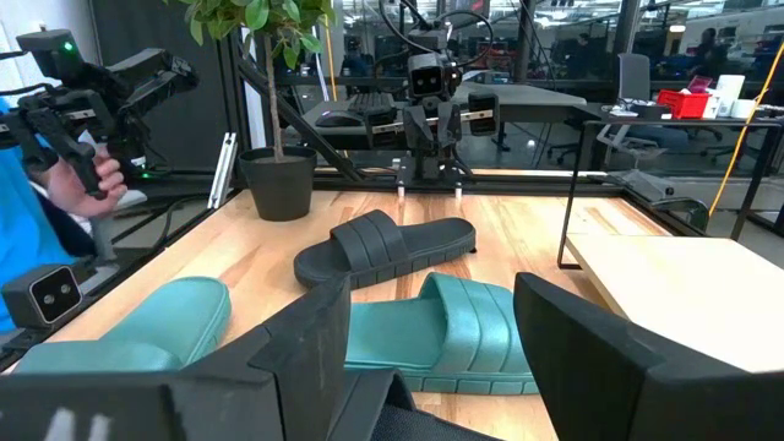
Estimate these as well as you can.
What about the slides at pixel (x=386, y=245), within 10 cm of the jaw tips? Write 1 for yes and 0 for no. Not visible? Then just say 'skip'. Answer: 0
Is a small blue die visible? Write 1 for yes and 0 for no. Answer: 0
